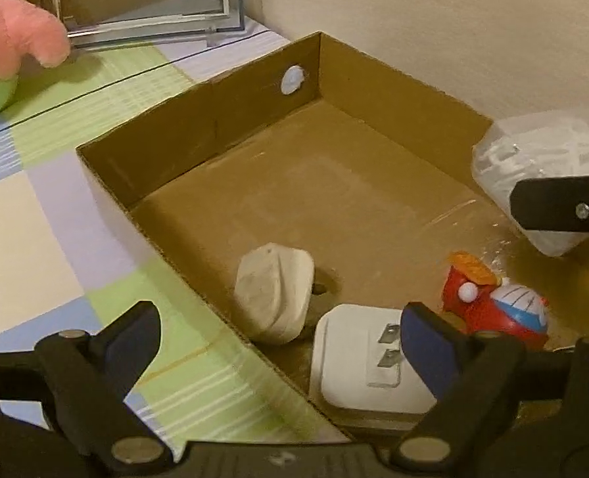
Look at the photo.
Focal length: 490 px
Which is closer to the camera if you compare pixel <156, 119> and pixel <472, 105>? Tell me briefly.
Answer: It's pixel <156, 119>.
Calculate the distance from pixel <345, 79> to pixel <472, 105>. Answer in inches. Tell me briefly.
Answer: Around 4.0 inches.
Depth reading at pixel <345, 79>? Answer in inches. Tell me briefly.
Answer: Around 14.5 inches.
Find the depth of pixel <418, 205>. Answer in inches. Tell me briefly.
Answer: Looks like 12.9 inches.
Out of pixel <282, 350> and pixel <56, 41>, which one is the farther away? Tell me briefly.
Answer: Pixel <56, 41>, I'd say.
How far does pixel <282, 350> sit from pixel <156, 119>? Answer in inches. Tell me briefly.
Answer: About 6.4 inches, straight-line.
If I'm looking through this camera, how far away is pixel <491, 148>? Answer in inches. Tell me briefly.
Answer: Its depth is about 7.3 inches.
